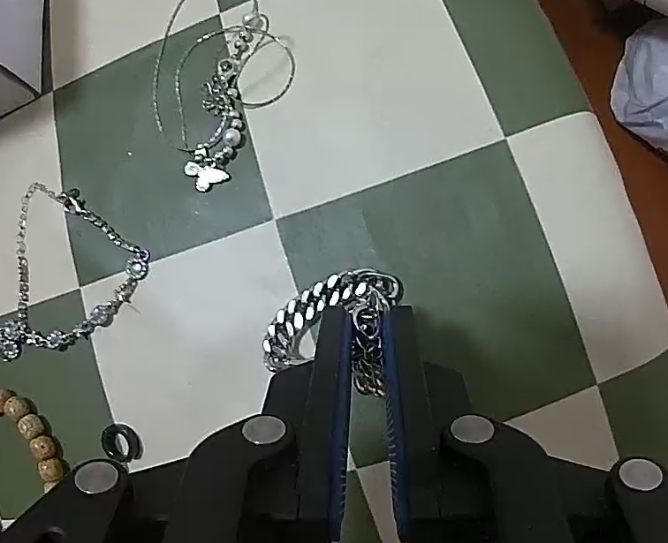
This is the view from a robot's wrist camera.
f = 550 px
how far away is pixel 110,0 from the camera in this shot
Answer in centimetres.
18.9 centimetres
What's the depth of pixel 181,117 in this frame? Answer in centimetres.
17.8 centimetres
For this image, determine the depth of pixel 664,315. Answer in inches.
5.8 inches
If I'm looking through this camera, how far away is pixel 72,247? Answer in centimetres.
18.1 centimetres
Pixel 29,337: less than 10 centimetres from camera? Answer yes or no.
no
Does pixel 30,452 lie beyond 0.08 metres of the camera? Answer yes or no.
yes
